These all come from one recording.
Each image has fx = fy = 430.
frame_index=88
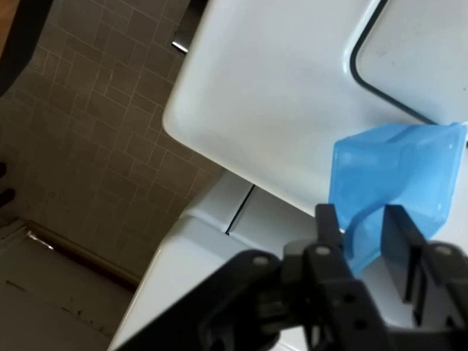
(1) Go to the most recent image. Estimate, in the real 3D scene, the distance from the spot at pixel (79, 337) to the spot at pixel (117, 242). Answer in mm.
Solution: It's about 315 millimeters.
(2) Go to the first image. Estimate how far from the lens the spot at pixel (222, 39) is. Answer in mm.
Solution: Depth: 246 millimeters.
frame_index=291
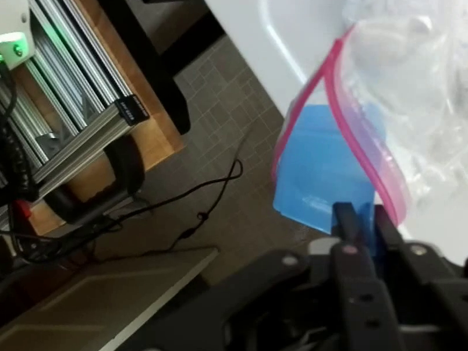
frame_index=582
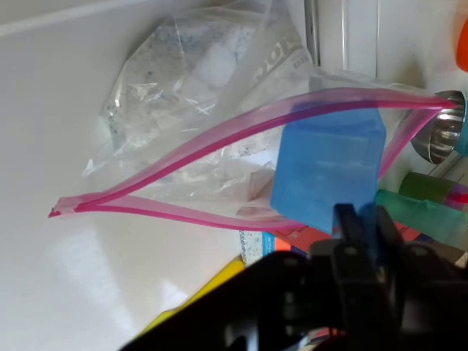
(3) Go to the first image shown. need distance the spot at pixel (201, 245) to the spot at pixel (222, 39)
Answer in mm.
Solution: ~142 millimeters
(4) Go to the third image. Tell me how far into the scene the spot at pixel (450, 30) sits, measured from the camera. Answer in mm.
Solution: I'd say 697 millimeters.
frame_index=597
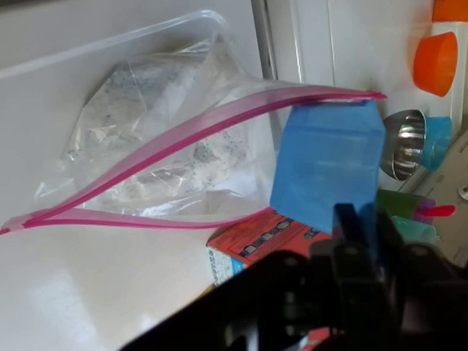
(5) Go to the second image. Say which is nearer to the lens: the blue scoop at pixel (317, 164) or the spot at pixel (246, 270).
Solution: The spot at pixel (246, 270) is closest.
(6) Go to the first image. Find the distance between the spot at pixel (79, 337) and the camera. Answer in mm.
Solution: Around 1315 millimeters.
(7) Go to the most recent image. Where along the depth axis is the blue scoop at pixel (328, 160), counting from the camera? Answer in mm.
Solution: The camera is 180 millimeters from the blue scoop at pixel (328, 160).
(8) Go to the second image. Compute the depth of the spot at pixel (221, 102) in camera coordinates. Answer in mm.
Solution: Somewhere near 1501 millimeters.
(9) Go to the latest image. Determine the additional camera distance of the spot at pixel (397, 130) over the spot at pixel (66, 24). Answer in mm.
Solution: By about 345 millimeters.
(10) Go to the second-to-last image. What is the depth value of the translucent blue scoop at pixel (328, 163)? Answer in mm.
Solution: Somewhere near 179 millimeters.
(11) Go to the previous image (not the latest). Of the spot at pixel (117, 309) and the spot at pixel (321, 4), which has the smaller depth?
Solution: The spot at pixel (117, 309), it seems.
